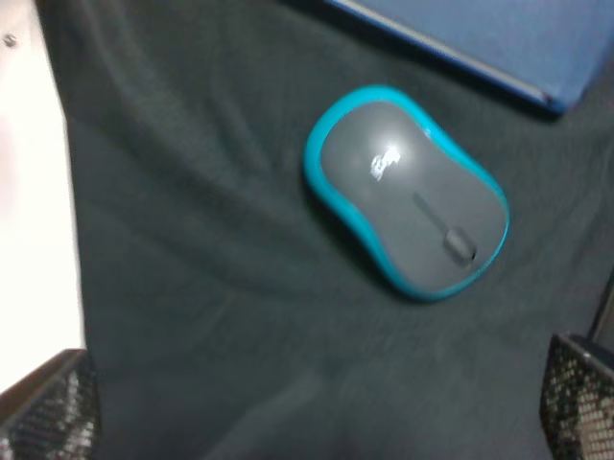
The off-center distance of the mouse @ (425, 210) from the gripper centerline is 0.04 m right.
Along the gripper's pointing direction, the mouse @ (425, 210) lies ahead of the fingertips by 0.12 m.
